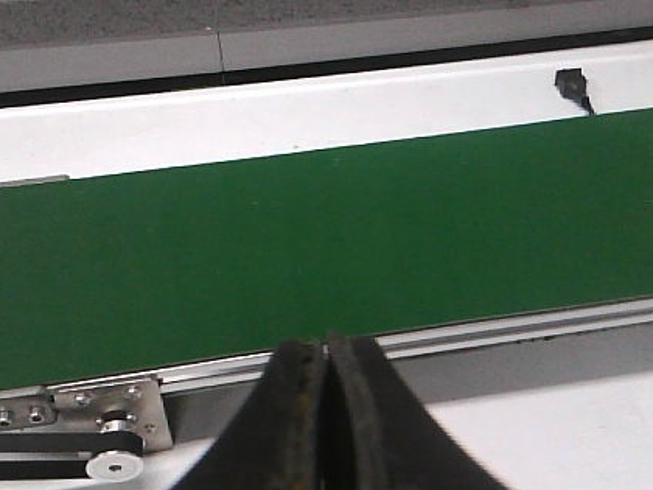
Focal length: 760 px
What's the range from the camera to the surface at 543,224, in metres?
0.436 metres

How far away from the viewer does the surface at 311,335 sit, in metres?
0.389 metres

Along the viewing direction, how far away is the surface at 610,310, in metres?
0.401 metres

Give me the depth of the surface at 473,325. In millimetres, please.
394 millimetres

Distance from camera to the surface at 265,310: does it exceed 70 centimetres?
No

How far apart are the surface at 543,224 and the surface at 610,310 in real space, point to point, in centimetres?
6.2 centimetres

